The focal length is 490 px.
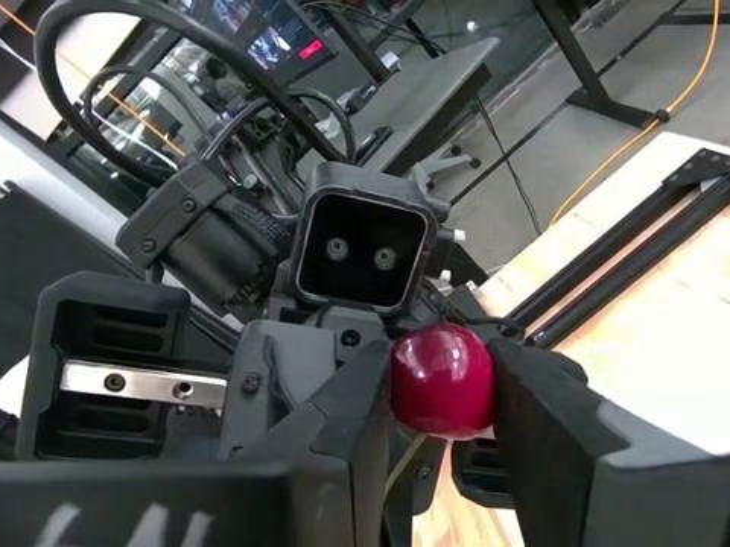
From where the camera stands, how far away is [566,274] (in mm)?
575

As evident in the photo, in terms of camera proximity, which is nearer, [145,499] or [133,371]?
[145,499]

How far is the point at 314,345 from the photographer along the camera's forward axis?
0.487 feet

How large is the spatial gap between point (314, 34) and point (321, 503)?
3.301 ft

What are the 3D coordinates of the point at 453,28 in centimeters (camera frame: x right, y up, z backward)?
(59.8, 164.6, -325.1)

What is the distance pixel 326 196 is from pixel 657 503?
139 millimetres

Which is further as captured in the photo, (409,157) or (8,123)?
(8,123)

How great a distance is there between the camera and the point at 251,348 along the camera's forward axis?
14.6 centimetres

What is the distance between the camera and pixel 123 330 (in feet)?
0.533

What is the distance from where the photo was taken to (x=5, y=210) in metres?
2.939

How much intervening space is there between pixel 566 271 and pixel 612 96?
2276mm

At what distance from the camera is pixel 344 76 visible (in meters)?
1.439

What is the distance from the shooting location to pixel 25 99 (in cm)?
309.9

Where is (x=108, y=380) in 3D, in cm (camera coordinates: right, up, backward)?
(-7.8, -3.3, -15.5)

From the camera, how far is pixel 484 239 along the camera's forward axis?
239.5 cm

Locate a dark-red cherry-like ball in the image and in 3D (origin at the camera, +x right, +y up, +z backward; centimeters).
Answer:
(438, 379), at (1.5, -2.1, -9.7)

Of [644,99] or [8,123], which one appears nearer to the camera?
[644,99]

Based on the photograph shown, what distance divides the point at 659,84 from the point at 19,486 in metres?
2.720
